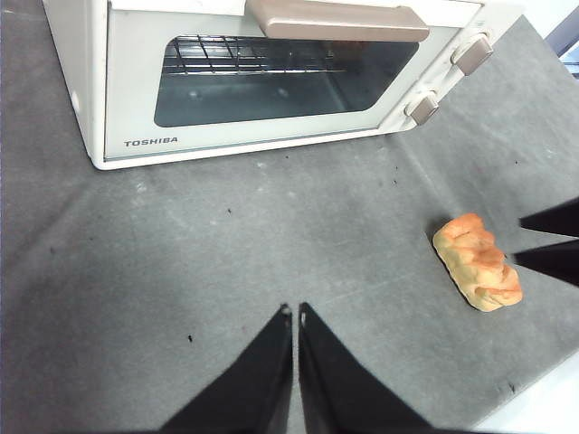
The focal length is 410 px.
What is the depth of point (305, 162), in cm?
45.7
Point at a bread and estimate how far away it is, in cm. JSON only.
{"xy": [478, 260], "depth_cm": 43.3}
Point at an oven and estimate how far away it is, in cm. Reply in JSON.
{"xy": [271, 82], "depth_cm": 45.9}
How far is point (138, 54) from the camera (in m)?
0.241
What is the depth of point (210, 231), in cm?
36.9
